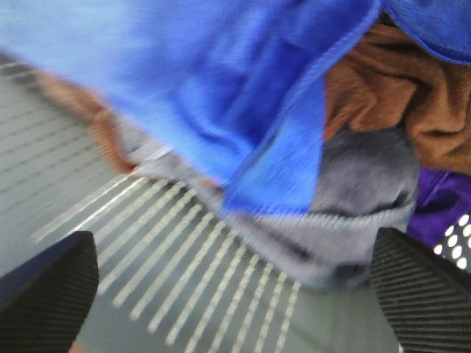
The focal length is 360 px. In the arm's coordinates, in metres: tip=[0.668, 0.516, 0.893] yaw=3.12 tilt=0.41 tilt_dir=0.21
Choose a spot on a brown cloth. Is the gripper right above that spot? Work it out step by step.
Brown cloth: at (383, 96)
Where the gripper would land: (288, 166)
Gap right in the picture ≈ 0.036 m
Gap up in the picture ≈ 0.030 m
Picture right, in the arm's axes = (cos(yaw), sin(yaw)) = (cos(3.12), sin(3.12)) = (-1.000, 0.022)
Picture up, in the arm's axes = (-sin(yaw), cos(yaw)) = (-0.022, -1.000)
Move = gap right × picture right + gap up × picture up = 0.036 × (-1.000, 0.022) + 0.030 × (-0.022, -1.000) = (-0.037, -0.029) m
Goal = tip + move = (0.668, 0.516) + (-0.037, -0.029) = (0.631, 0.487) m
Length of the move = √((-0.037)² + (-0.029)²) = 0.047 m
Lined up (within 0.02 m)? 0.047 ≥ 0.02, so no
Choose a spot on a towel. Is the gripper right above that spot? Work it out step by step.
Towel: at (199, 81)
Where the gripper would land: (288, 166)
Gap right in the picture ≈ -0.055 m
Gap up in the picture ≈ 0.034 m
Picture right, in the arm's axes = (cos(yaw), sin(yaw)) = (cos(3.12), sin(3.12)) = (-1.000, 0.022)
Picture up, in the arm's axes = (-sin(yaw), cos(yaw)) = (-0.022, -1.000)
Move = gap right × picture right + gap up × picture up = -0.055 × (-1.000, 0.022) + 0.034 × (-0.022, -1.000) = (0.054, -0.035) m
Goal = tip + move = (0.668, 0.516) + (0.054, -0.035) = (0.722, 0.481) m
Length of the move = √(0.054² + (-0.035)²) = 0.064 m
Lined up (within 0.02 m)? 0.064 ≥ 0.02, so no
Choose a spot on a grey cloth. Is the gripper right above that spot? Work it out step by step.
Grey cloth: at (353, 191)
Where the gripper would land: (288, 166)
Gap right in the picture ≈ 0.032 m
Gap up in the picture ≈ -0.016 m
Picture right, in the arm's axes = (cos(yaw), sin(yaw)) = (cos(3.12), sin(3.12)) = (-1.000, 0.022)
Picture up, in the arm's axes = (-sin(yaw), cos(yaw)) = (-0.022, -1.000)
Move = gap right × picture right + gap up × picture up = 0.032 × (-1.000, 0.022) + (-0.016) × (-0.022, -1.000) = (-0.032, 0.017) m
Goal = tip + move = (0.668, 0.516) + (-0.032, 0.017) = (0.636, 0.533) m
Length of the move = √((-0.032)² + 0.017²) = 0.036 m
Lined up (within 0.02 m)? 0.036 ≥ 0.02, so no
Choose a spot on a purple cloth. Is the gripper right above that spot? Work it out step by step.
Purple cloth: at (441, 199)
Where the gripper would land: (288, 166)
Gap right in the picture ≈ 0.082 m
Gap up in the picture ≈ -0.032 m
Picture right, in the arm's axes = (cos(yaw), sin(yaw)) = (cos(3.12), sin(3.12)) = (-1.000, 0.022)
Picture up, in the arm's axes = (-sin(yaw), cos(yaw)) = (-0.022, -1.000)
Move = gap right × picture right + gap up × picture up = 0.082 × (-1.000, 0.022) + (-0.032) × (-0.022, -1.000) = (-0.081, 0.034) m
Goal = tip + move = (0.668, 0.516) + (-0.081, 0.034) = (0.587, 0.550) m
Length of the move = √((-0.081)² + 0.034²) = 0.088 m
Lined up (within 0.02 m)? 0.088 ≥ 0.02, so no
